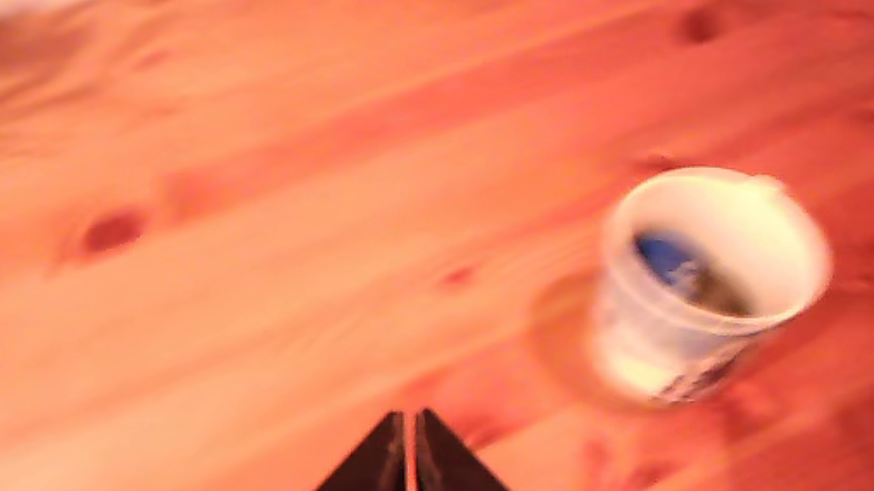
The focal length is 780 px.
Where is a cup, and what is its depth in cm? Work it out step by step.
Location: (665, 350)
Endpoints: (622, 201), (751, 347)
Size in pixels = √((751 - 622)² + (347 - 201)²) = 195 px
Actual size ≈ 7.8 cm
Depth = focal length · actual size / size in pixels = 780 · 7.8 / 195 = 31.2 cm
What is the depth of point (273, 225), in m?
0.42
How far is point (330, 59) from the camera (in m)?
0.51
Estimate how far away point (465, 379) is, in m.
0.37
